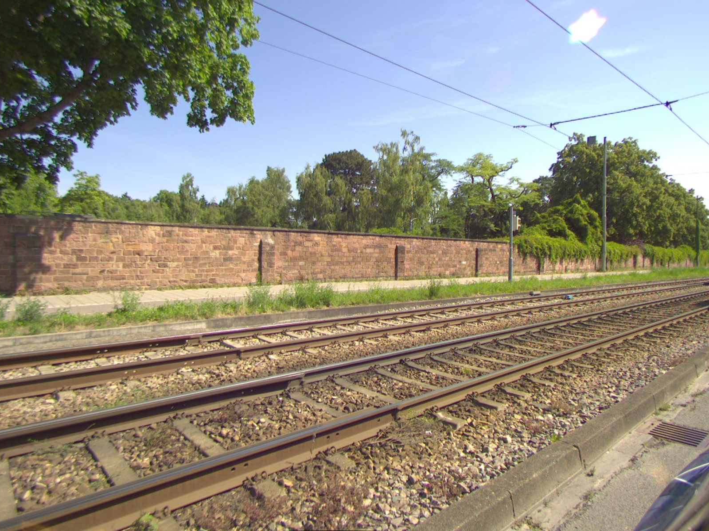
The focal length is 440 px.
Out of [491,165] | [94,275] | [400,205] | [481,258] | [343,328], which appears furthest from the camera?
[491,165]

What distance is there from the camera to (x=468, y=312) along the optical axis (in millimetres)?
12042

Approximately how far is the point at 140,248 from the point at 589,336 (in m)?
11.9

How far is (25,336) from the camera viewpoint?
637 cm

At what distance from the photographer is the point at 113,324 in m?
7.46

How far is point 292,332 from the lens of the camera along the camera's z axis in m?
8.59

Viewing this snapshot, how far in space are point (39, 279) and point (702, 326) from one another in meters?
16.1

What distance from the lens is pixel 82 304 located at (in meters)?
9.83

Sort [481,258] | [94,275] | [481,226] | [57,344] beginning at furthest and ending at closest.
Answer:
[481,226] > [481,258] > [94,275] > [57,344]

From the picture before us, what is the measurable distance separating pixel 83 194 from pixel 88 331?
68.0 meters

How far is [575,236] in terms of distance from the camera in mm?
35863

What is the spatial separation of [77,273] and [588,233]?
120ft

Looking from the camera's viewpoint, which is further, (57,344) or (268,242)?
(268,242)

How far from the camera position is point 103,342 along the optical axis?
22.9 ft

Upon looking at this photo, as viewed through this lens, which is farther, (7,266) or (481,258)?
(481,258)

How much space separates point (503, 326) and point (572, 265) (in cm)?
2892

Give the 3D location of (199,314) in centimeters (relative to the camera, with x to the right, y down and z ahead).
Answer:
(-306, 94, 858)

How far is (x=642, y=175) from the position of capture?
6263cm

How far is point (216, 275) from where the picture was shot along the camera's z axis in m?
14.7

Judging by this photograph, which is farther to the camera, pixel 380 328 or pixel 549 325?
pixel 549 325

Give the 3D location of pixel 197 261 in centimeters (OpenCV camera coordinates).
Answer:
(-518, -12, 1426)

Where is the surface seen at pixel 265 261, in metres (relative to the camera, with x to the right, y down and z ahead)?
(-3.29, -0.14, 16.04)

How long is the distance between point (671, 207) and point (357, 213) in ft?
145
